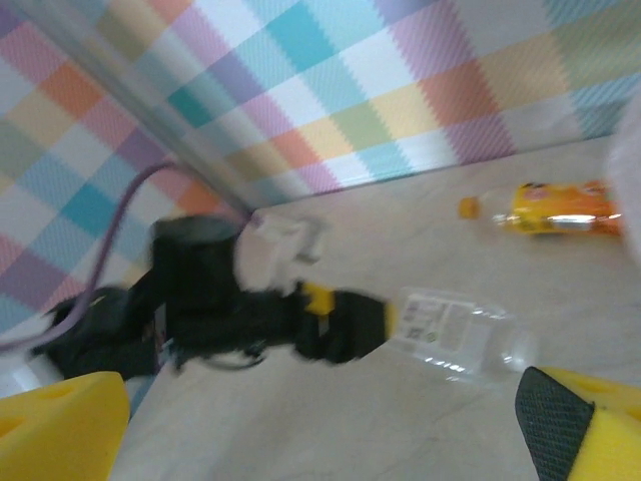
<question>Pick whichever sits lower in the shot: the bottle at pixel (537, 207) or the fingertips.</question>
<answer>The fingertips.</answer>
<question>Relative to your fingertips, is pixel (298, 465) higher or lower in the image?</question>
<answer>Lower.</answer>
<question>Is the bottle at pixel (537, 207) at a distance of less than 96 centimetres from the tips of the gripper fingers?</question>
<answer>Yes.</answer>
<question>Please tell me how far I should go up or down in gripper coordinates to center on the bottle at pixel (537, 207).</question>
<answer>8.7 centimetres down.</answer>
